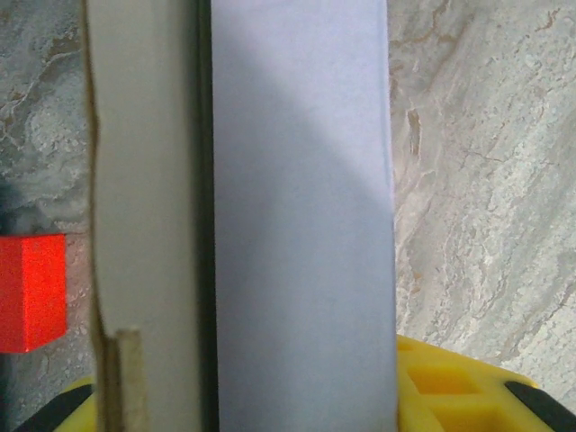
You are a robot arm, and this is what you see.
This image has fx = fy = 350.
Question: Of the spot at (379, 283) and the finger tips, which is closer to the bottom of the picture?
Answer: The finger tips.

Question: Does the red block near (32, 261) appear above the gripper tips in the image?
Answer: Yes.

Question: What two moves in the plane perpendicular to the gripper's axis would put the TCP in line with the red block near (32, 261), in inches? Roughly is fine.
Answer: Left 5 in, then down 1 in.

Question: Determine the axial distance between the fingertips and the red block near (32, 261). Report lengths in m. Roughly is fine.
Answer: 0.08 m.

